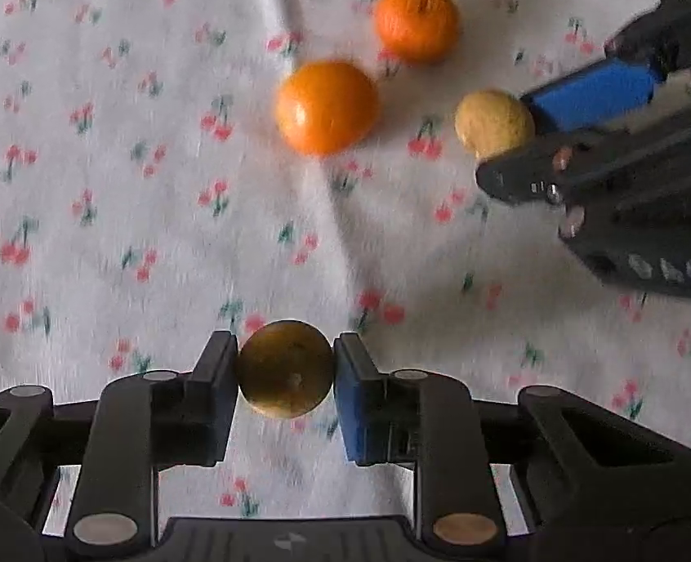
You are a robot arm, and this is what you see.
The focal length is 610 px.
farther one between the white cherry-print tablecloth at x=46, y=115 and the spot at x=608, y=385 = The white cherry-print tablecloth at x=46, y=115.
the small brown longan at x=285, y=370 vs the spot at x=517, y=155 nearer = The small brown longan at x=285, y=370.
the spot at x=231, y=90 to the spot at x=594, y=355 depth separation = 1.4 inches.
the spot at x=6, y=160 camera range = 8.2 inches.
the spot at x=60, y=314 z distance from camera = 7.4 inches.
